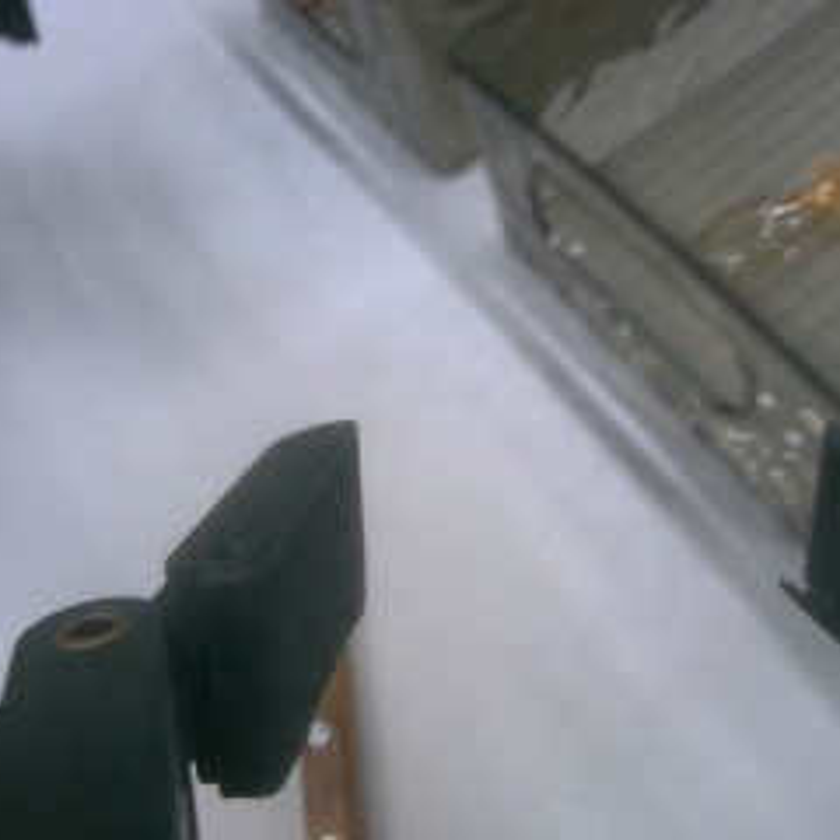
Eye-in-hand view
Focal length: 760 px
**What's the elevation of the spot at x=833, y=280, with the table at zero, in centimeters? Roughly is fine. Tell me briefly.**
Its height is 0 centimeters.

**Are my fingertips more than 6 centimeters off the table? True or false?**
True.

